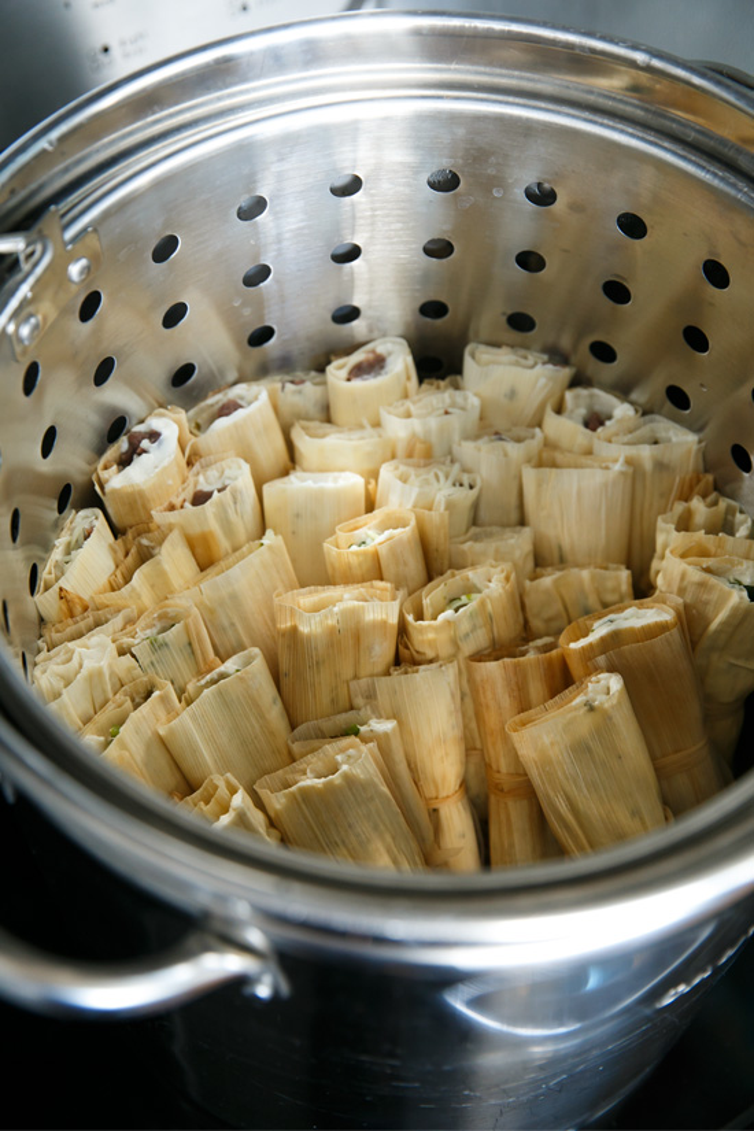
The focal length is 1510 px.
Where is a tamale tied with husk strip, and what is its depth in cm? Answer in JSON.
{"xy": [505, 768], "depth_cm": 61.9}
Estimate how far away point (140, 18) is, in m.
0.635
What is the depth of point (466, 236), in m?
0.674
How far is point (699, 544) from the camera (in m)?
0.646
